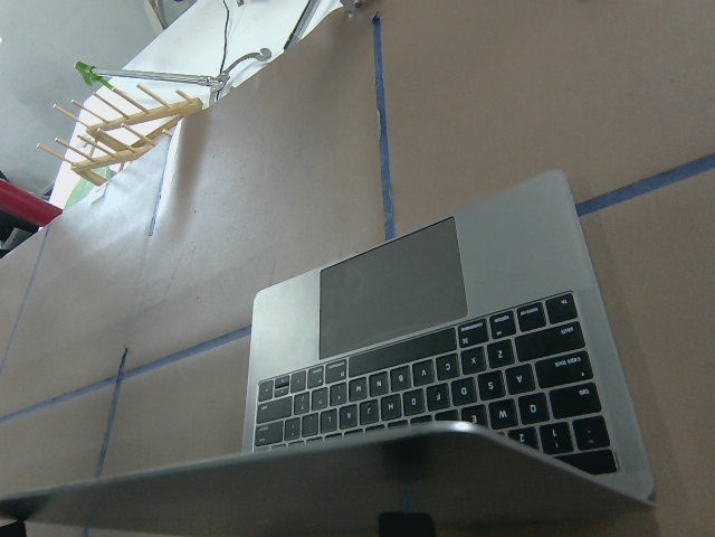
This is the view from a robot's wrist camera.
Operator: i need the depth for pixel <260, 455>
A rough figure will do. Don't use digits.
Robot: One hundred thirty-one millimetres.
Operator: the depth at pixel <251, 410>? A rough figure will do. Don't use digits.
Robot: Four hundred fifty-two millimetres.
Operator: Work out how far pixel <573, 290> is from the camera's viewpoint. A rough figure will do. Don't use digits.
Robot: Three hundred nineteen millimetres.
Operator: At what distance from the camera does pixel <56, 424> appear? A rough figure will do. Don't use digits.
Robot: Six hundred eighty-three millimetres.
